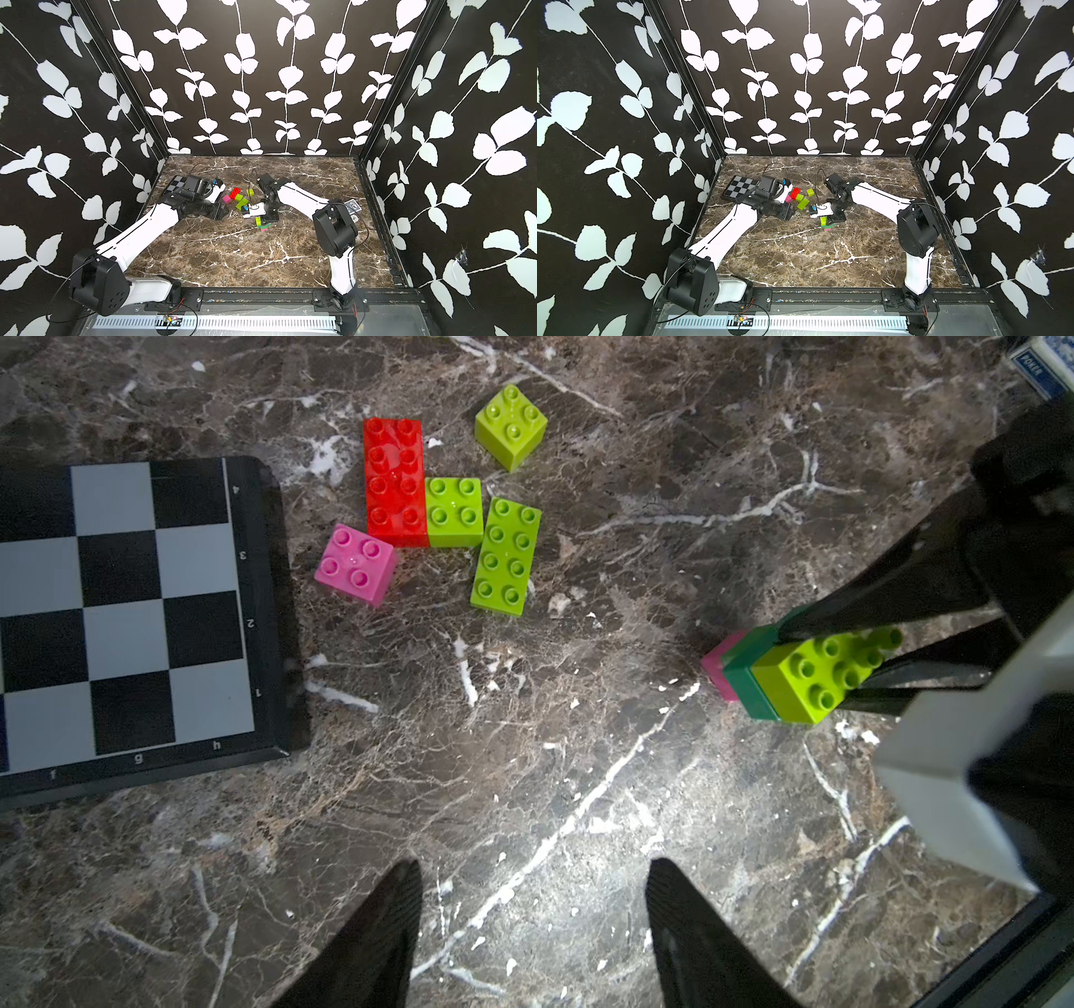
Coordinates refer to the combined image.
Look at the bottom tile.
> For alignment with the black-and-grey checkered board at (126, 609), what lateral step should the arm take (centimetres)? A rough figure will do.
left: 19 centimetres
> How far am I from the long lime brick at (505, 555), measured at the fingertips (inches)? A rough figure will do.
about 7 inches
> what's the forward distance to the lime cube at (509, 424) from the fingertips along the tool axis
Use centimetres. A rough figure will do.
about 19 centimetres
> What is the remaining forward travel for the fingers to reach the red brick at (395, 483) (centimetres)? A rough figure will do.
about 17 centimetres
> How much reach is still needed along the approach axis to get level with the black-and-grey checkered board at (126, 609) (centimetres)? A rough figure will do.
about 10 centimetres
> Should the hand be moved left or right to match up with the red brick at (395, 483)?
left
